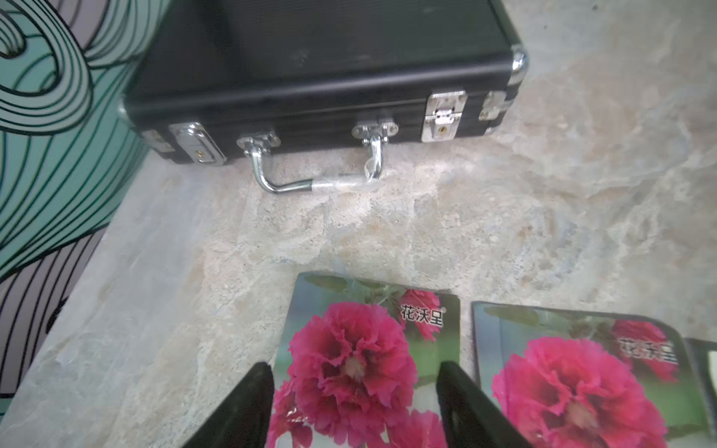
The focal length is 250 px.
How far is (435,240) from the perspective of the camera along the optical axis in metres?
0.18

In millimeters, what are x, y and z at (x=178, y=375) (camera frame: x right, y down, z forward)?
(-118, 93, 170)

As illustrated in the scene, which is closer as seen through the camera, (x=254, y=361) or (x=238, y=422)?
(x=238, y=422)

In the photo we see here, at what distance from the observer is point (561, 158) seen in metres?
0.20

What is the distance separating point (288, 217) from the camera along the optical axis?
0.684 feet

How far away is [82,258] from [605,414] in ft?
1.31

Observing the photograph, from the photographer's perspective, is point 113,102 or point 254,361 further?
point 113,102

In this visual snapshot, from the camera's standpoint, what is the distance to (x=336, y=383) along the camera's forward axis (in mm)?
152

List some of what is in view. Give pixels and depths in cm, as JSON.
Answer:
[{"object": "end magenta packet", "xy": [369, 341], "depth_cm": 15.9}]

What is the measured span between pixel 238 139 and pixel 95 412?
0.662 ft

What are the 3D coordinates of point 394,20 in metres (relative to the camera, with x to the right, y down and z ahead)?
(0.031, -0.147, 0.189)

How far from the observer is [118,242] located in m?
0.22

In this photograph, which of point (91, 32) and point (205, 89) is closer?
point (205, 89)

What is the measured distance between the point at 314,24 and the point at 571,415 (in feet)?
0.97

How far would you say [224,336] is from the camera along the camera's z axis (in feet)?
0.58

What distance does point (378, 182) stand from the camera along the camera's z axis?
0.21 metres

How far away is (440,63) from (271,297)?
0.620 ft

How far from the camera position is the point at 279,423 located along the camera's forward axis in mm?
148
